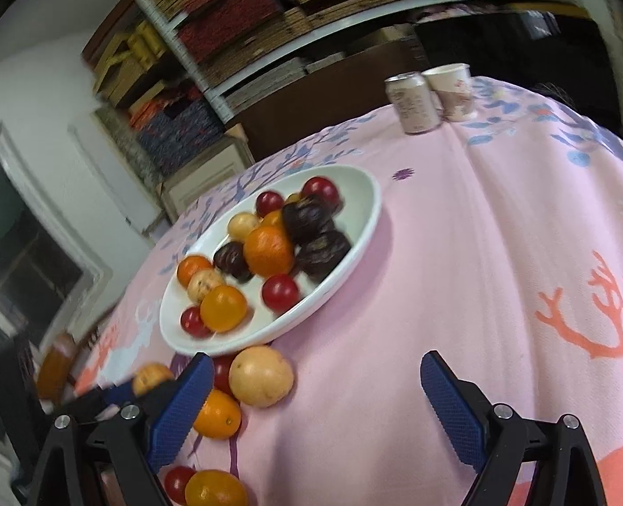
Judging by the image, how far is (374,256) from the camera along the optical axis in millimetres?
216

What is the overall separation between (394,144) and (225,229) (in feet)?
0.890

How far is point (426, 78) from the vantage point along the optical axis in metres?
0.317

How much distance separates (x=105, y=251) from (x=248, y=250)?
135.2 cm

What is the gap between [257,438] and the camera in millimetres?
143

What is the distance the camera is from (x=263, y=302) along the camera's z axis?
196 mm

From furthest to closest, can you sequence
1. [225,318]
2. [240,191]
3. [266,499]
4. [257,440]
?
[240,191] > [225,318] > [257,440] > [266,499]

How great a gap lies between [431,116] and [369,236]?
0.283 m

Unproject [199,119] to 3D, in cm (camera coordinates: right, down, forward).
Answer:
(-58.9, -72.0, 124.7)

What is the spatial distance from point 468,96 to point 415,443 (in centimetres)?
42.3

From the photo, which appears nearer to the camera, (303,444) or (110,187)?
(303,444)

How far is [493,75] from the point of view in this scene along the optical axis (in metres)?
0.710

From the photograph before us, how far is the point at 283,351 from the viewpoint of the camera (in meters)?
0.189

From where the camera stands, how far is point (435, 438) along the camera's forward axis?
0.317 feet

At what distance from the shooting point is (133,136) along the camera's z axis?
4.336 ft

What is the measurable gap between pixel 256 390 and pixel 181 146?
1.575 meters

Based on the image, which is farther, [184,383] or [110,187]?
[110,187]

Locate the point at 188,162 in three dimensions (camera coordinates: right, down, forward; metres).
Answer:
(-0.705, -0.537, 1.416)

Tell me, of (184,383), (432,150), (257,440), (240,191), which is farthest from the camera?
(240,191)

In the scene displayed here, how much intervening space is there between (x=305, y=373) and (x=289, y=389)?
0.054ft

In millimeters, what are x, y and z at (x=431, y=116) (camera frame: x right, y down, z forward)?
(173, -205, 340)

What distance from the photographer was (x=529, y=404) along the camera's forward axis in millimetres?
80

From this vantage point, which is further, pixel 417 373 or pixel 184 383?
pixel 417 373
